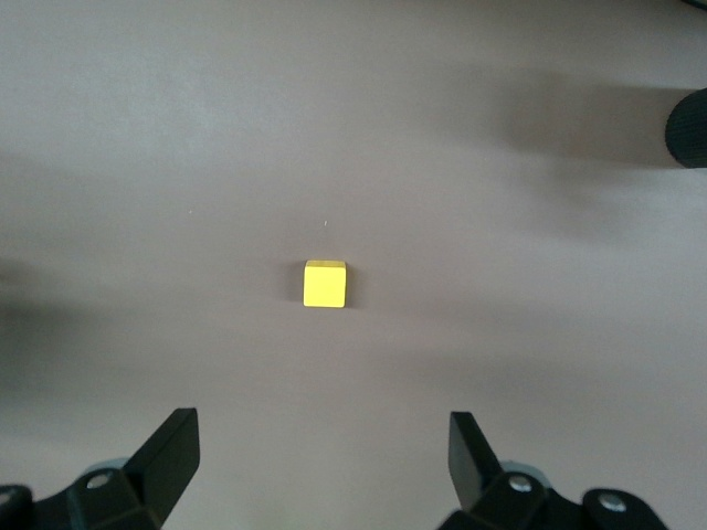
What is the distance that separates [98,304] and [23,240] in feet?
0.41

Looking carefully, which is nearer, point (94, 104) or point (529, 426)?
point (94, 104)

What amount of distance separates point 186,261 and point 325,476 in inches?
14.34

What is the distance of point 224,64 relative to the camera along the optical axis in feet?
1.69

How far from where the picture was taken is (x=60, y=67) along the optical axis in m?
0.51

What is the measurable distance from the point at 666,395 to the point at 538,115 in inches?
17.02

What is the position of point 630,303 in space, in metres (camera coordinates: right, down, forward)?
(0.370, 0.049, 0.572)

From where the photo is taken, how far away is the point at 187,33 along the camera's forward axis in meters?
0.51

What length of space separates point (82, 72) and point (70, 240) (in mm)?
209

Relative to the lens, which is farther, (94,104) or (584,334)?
(584,334)

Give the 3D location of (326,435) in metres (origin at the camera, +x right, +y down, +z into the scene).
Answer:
(-0.043, 0.240, 0.606)

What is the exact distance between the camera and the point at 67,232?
55.1 centimetres

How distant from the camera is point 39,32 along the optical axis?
50.7cm

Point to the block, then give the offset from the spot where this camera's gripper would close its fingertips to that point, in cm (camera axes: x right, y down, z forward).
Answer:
[325,283], offset (-2.7, -4.0, 35.2)

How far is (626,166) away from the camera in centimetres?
53.9

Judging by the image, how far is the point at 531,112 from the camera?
1.727ft

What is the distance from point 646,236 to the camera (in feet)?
1.82
